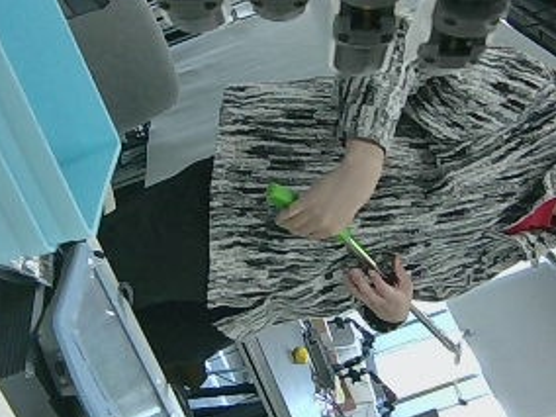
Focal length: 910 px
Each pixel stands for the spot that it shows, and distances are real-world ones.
* **the spot at pixel (365,42) distance from the spot at pixel (325,126):** 136.3 centimetres
* **the spot at pixel (347,67) depth:** 22.8 centimetres
* **camera distance difference the spot at pixel (304,282) vs the spot at pixel (36,329):** 72.1 centimetres
* **the spot at pixel (441,18) camera distance:** 18.9 centimetres
* **the spot at pixel (325,126) camera distance:** 156.7 centimetres
